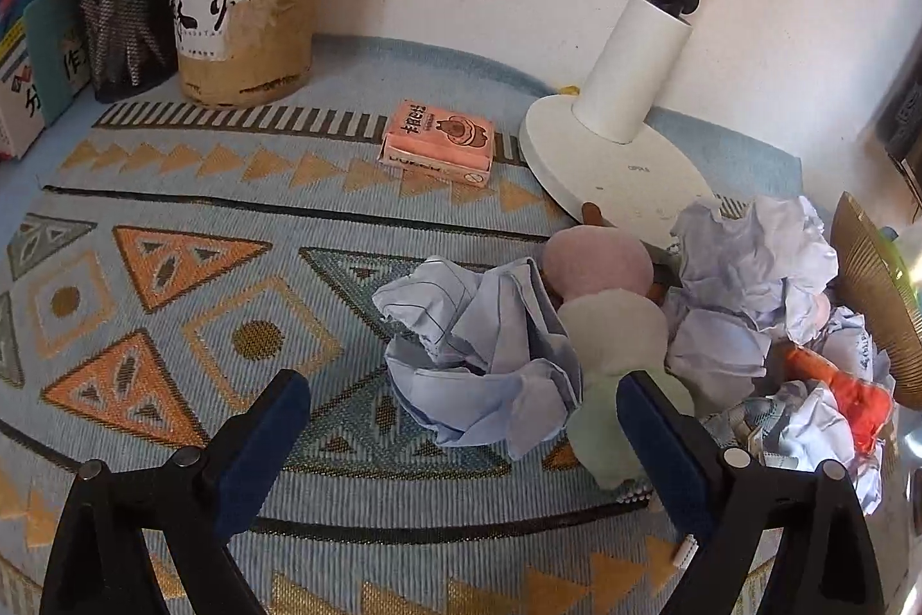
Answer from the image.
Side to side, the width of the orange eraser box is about 56mm.
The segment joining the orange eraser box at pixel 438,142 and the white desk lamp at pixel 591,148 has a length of 106mm.
